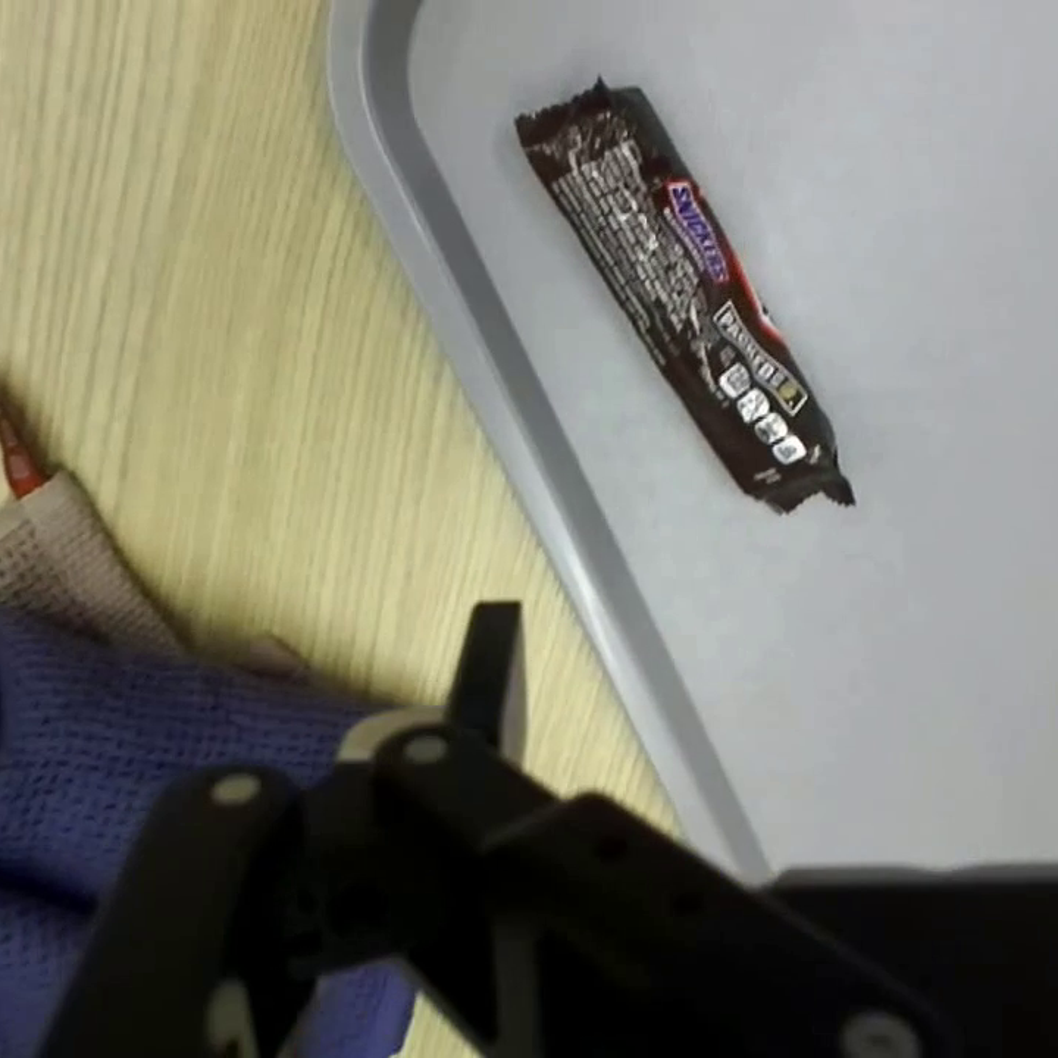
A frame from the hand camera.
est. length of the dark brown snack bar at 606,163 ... 128mm
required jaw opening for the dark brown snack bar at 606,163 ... 36mm
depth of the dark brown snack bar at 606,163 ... 281mm
